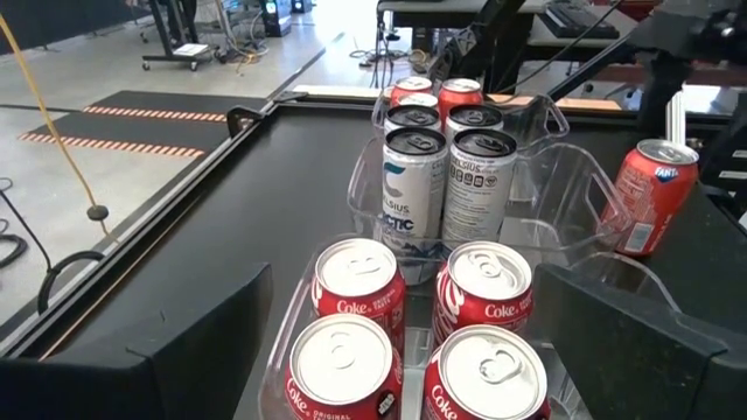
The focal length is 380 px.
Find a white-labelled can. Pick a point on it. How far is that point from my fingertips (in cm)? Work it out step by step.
Where the fingertips would meet: at (412, 280), depth ≈ 11.0 cm
White-labelled can: at (483, 147), depth ≈ 31.8 cm
Ahead = object depth - fingertip depth = 31.8 - 11.0 = 20.8 cm
Right of the fingertips ≈ 8.0 cm
Down from the fingertips ≈ -7.5 cm
Straight-line distance = √(ahead² + right² + down²) = √(20.8² + 8.0² + (-7.5)²) = 23.5 cm
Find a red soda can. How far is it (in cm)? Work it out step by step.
Position in the image: (486, 377)
Edges: (425, 372), (545, 372)
Apparent size = 545 - 425 = 120 px
Real size ≈ 6.1 cm
Distance = focal length × real size / apparent size = 380 × 6.1 / 120 = 19.3 cm
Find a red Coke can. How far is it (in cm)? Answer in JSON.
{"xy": [657, 176], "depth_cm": 37.3}
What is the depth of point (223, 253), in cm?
45.5
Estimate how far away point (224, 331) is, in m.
0.078
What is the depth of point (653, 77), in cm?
39.1
